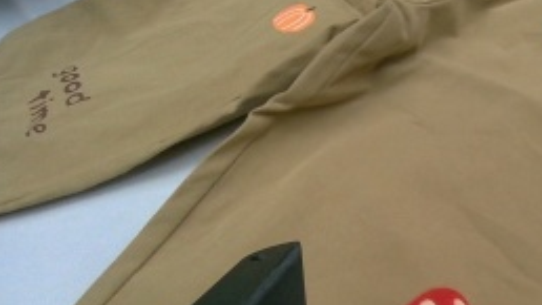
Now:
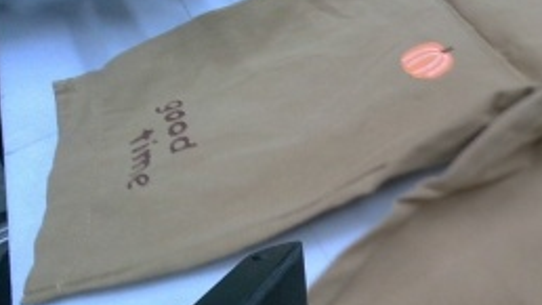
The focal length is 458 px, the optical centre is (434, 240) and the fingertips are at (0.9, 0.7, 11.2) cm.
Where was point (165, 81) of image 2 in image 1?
[60, 51]
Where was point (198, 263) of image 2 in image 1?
[91, 186]
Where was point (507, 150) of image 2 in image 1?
[341, 69]
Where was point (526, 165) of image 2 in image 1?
[368, 87]
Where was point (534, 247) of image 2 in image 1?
[369, 144]
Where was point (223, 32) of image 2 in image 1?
[115, 7]
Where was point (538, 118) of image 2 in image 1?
[363, 42]
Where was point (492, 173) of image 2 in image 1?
[334, 90]
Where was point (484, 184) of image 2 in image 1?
[332, 103]
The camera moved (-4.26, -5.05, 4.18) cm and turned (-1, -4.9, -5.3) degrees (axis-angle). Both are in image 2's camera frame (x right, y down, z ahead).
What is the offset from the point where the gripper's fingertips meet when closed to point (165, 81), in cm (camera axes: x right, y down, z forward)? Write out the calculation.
In image 1: (60, 51)
Lens distortion: small
With the camera's turn undone = (60, 51) rotated by (1, 4.9, 5.3) degrees = (136, 23)
Disparity in y = 23 - 81 = -58 px
Pixels from centre = 23 - 240 = -217 px
Depth = (focal length · move down - pixels from centre · move ahead) / disparity = (458 · (-5.05) - (-217) · 4.18) / (-58) = (-2312.9 - (-907.06)) / (-58) = -1405.84 / (-58) = 24.2 cm
Right of the camera ≈ -14.4 cm
Down from the camera ≈ -8.5 cm
From the fingertips = (right, down, depth) - fingertips = (-14.4, -8.5, 24.2) - (0.9, 0.7, 11.2) = (-15.3, -9.2, 13.0) cm
Between the fingers? no
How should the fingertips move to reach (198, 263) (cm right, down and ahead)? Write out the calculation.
In image 1: (91, 186)
Lens distortion: small
With the camera's turn undone = (91, 186) rotated by (1, 4.9, 5.3) degrees = (154, 153)
Disparity in y = 153 - 263 = -110 px
Pixels from centre = 153 - 240 = -87 px
Depth = (focal length · move down - pixels from centre · move ahead) / disparity = (458 · (-5.05) - (-87) · 4.18) / (-110) = (-2312.9 - (-363.66)) / (-110) = -1949.24 / (-110) = 17.7 cm
Right of the camera = (x - centre x) · depth / focal length = (198 - 434) · 17.7 / 458 = -9.1 cm
Down from the camera = (y - centre y) · depth / focal length = (263 - 240) · 17.7 / 458 = 0.9 cm
From the fingertips = (right, down, depth) - fingertips = (-9.1, 0.9, 17.7) - (0.9, 0.7, 11.2) = (-10.0, 0.2, 6.5) cm
Between the fingers? no
